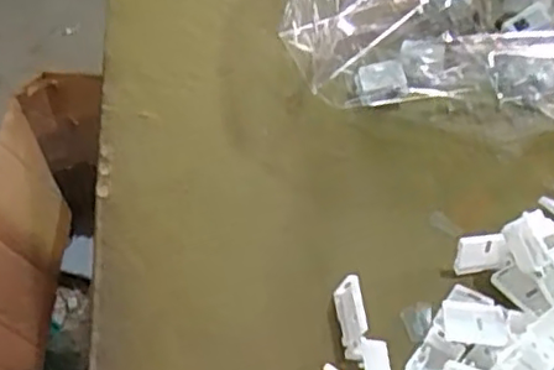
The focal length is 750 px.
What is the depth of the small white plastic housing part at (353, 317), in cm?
33.5
